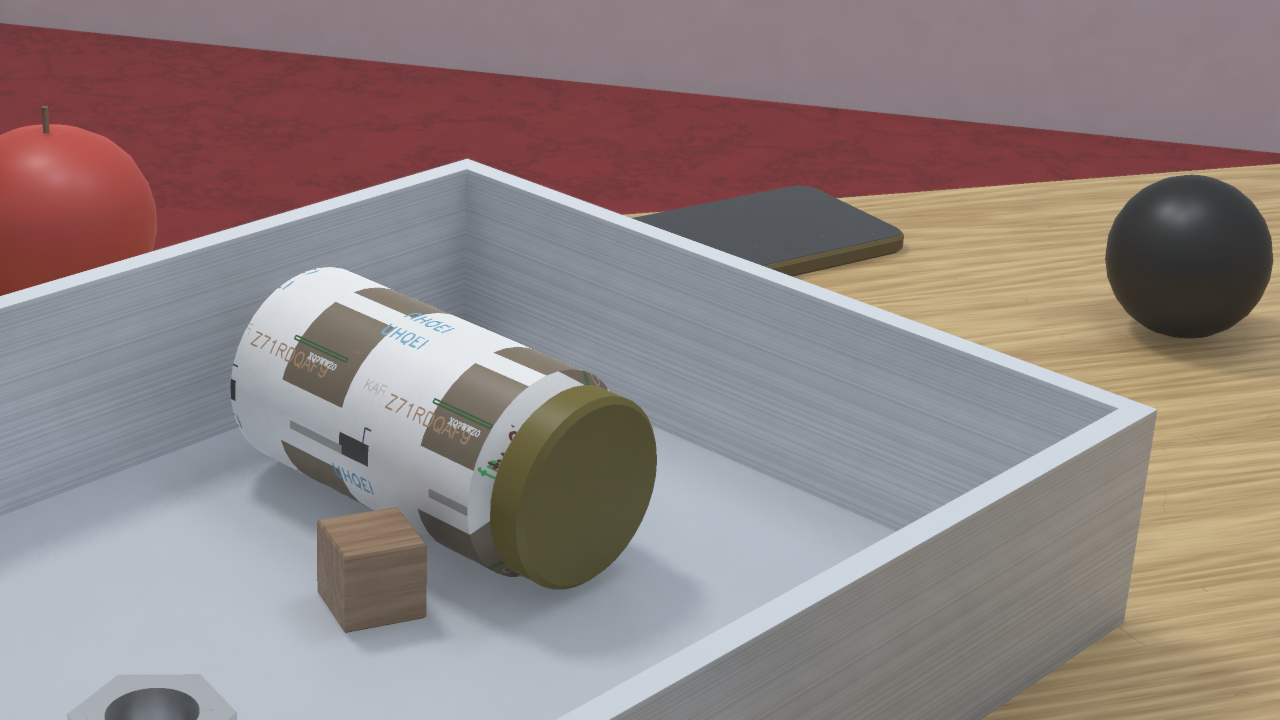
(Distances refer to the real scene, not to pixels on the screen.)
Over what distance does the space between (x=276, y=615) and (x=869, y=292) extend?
359mm

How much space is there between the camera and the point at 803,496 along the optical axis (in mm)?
786

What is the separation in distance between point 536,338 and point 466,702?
0.754 ft

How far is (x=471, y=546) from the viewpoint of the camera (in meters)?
0.70

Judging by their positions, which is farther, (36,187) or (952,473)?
(36,187)

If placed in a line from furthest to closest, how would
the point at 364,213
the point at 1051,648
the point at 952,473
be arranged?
the point at 364,213
the point at 952,473
the point at 1051,648

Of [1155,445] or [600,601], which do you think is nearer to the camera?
[600,601]

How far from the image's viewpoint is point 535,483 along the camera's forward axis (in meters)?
0.68

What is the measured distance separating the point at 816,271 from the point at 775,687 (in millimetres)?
432

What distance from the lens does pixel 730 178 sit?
12.934ft

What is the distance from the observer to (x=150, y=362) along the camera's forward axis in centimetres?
77.2

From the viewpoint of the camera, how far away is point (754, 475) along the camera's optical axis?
798 millimetres

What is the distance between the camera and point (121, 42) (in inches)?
176.98

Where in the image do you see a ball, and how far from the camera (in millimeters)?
(1189, 256), 899 millimeters

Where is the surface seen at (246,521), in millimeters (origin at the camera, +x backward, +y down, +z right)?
(-749, 53, -129)

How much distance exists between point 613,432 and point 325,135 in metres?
3.41

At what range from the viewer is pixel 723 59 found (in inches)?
170.93

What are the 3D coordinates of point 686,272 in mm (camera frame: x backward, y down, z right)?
(-798, -31, 16)
